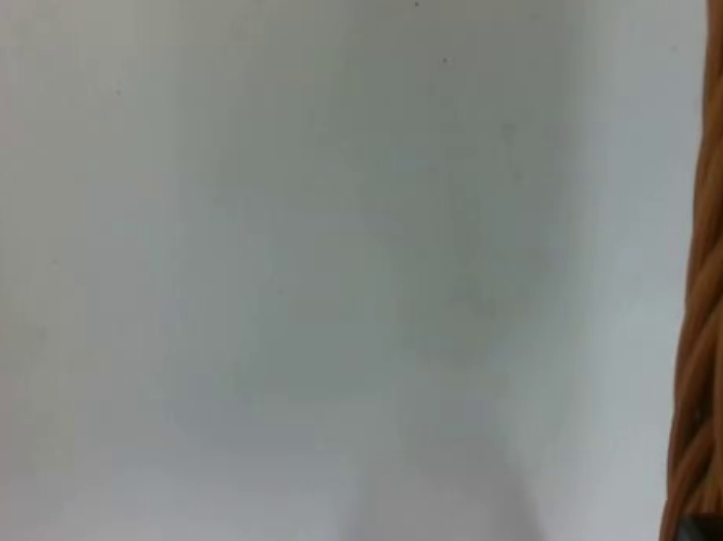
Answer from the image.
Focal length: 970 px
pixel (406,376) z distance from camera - 28.8 centimetres.
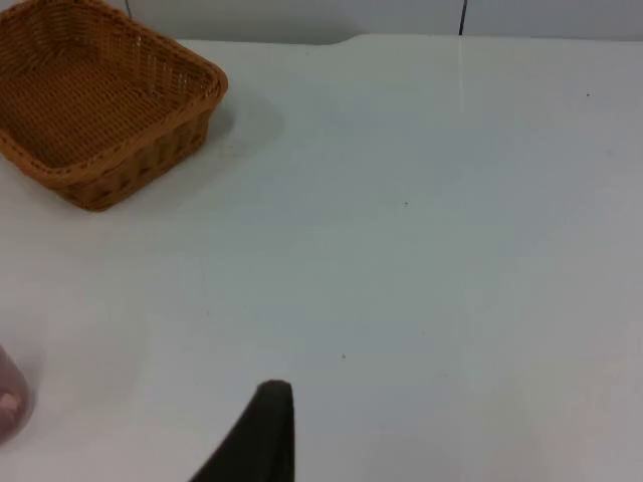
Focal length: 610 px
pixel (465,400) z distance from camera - 43.2 centimetres.
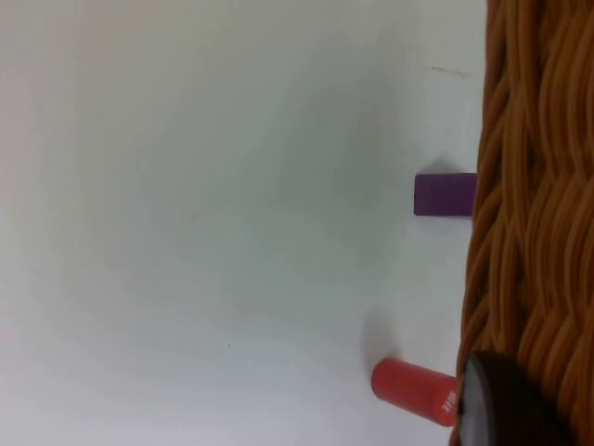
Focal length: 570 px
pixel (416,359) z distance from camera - 39.8 centimetres.
